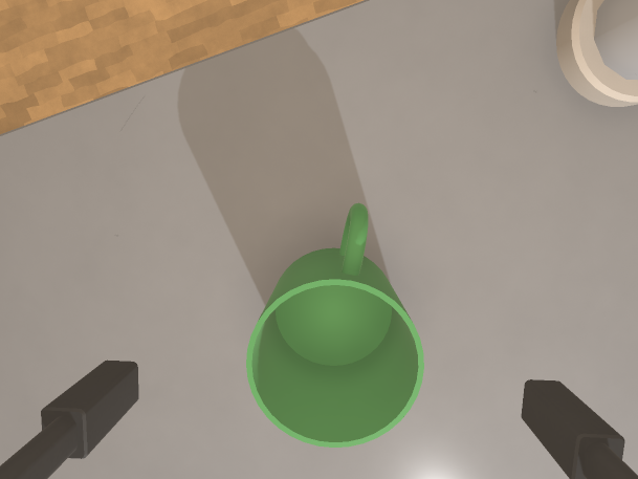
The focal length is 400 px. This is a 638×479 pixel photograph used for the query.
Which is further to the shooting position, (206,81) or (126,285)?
(126,285)

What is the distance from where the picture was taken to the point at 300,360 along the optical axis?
295 mm

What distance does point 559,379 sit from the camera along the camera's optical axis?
0.995ft

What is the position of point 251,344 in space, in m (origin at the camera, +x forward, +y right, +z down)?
(0.207, -0.034, 0.054)

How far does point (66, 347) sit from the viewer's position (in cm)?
31.0

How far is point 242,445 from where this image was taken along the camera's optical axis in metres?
0.318

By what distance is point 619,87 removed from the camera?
0.831ft

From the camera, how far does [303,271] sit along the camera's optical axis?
234 millimetres

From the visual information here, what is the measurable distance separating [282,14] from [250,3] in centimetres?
7.8

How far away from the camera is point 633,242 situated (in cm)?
28.7

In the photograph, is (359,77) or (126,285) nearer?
(359,77)

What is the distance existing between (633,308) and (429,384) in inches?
6.22

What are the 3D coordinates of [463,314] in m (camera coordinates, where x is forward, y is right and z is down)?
(0.298, 0.107, 0.056)

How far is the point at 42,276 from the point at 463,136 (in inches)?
12.71

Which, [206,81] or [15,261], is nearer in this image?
[206,81]

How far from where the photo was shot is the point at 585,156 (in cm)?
27.9

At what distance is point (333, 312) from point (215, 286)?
0.090 meters
